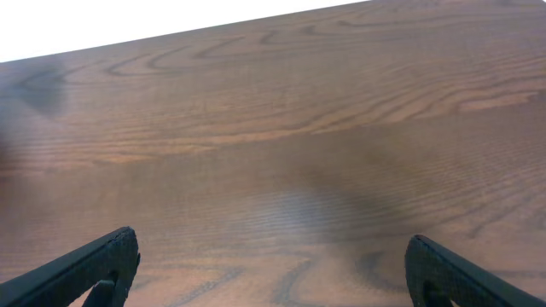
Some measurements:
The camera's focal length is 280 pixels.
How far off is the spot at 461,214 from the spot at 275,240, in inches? approx 8.7 inches
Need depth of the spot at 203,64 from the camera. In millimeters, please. Roughly 545 millimeters.
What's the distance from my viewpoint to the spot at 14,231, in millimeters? Its depth is about 385 millimeters.
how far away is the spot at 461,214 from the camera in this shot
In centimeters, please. Around 32.2 centimeters.
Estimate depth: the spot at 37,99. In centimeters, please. Depth: 55.0 centimeters.
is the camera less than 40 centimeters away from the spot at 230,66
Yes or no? no
